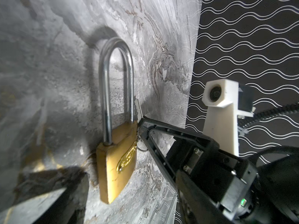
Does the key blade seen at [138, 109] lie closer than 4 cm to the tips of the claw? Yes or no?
No
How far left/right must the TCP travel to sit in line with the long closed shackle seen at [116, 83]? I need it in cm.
Left 1.2 cm
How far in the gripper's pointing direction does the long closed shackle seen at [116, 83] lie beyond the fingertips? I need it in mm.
50 mm
